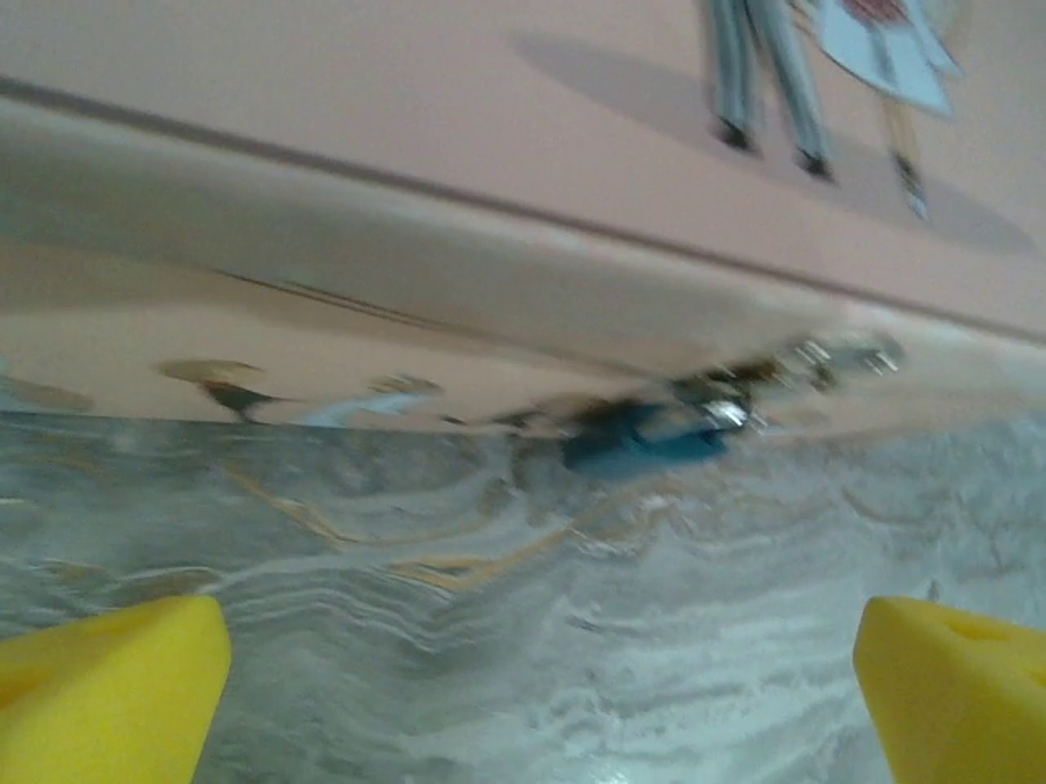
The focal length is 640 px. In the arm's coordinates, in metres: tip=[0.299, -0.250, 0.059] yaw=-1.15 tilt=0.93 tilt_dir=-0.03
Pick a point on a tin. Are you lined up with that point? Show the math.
Tin: pixel (411, 98)
Going straight down, the gripper lands at: (432, 633)
Gap right in the picture ≈ -0.039 m
Gap up in the picture ≈ 0.044 m
Picture right, in the arm's axes = (cos(yaw), sin(yaw)) = (cos(-1.15), sin(-1.15)) = (0.408, -0.913)
Picture up, in the arm's axes = (-sin(yaw), cos(yaw)) = (0.913, 0.408)
Move = gap right × picture right + gap up × picture up = -0.039 × (0.408, -0.913) + 0.044 × (0.913, 0.408) = (0.024, 0.054) m
Target = tip + move = (0.299, -0.250) + (0.024, 0.054) = (0.323, -0.196) m
Length of the move = √(0.024² + 0.054²) = 0.059 m
Lined up (within 0.02 m)? 0.059 ≥ 0.02, so no
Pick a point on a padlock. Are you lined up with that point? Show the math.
Padlock: pixel (639, 440)
Going straight down, the gripper lands at: (432, 633)
Gap right in the picture ≈ 0.026 m
Gap up in the picture ≈ 0.036 m
Picture right, in the arm's axes = (cos(yaw), sin(yaw)) = (cos(-1.15), sin(-1.15)) = (0.408, -0.913)
Picture up, in the arm's axes = (-sin(yaw), cos(yaw)) = (0.913, 0.408)
Move = gap right × picture right + gap up × picture up = 0.026 × (0.408, -0.913) + 0.036 × (0.913, 0.408) = (0.043, -0.009) m
Target = tip + move = (0.299, -0.250) + (0.043, -0.009) = (0.342, -0.259) m
Length of the move = √(0.043² + (-0.009)²) = 0.044 m
Lined up (within 0.02 m)? 0.044 ≥ 0.02, so no
